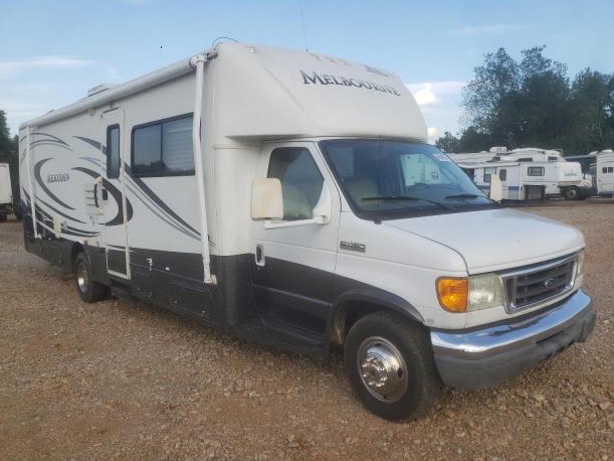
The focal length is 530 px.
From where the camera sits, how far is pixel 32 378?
5.13 meters

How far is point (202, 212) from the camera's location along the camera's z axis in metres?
5.01

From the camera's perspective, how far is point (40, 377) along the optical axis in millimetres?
5150

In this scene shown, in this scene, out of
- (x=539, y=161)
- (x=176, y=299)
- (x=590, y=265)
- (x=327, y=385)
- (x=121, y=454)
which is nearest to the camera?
(x=121, y=454)

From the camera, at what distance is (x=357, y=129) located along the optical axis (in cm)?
476

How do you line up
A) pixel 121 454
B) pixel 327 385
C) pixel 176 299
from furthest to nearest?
pixel 176 299, pixel 327 385, pixel 121 454

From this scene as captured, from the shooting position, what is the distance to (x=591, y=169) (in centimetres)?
3051

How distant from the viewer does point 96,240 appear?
7.41m

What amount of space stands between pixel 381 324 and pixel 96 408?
2.51 metres

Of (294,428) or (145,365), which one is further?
(145,365)

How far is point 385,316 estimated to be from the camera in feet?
13.1

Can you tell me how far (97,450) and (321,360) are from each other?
7.34ft

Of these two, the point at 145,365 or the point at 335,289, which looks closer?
the point at 335,289

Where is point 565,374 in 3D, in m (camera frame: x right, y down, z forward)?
(2.32, 1.29, 4.72)

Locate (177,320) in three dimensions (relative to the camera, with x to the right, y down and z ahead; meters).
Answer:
(-1.70, 1.18, 6.97)

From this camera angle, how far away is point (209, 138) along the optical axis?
496 centimetres

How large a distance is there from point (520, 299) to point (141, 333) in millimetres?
4533

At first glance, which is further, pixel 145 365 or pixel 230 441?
pixel 145 365

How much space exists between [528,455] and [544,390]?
1.02 metres

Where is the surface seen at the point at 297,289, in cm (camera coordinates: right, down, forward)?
(-8, 52, 469)

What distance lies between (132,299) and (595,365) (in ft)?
17.8

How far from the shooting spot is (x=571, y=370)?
479cm

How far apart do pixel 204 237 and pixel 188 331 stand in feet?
6.22
